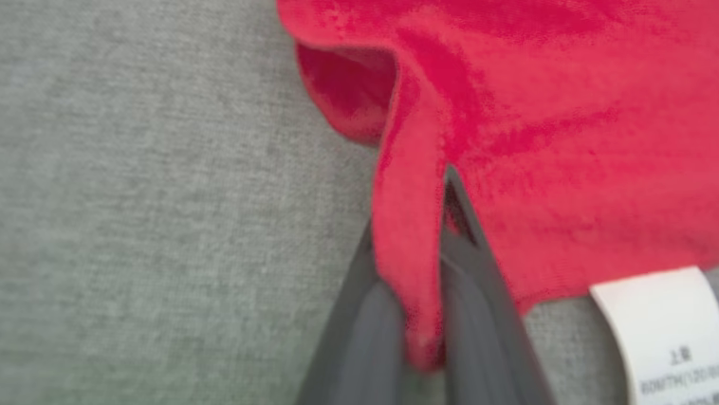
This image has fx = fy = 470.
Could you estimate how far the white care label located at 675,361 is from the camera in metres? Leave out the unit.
0.08
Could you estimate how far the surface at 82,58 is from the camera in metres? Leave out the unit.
0.11
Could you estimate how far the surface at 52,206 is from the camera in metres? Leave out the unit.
0.09
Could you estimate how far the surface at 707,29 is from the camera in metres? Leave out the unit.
0.12
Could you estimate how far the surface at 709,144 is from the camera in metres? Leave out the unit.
0.11
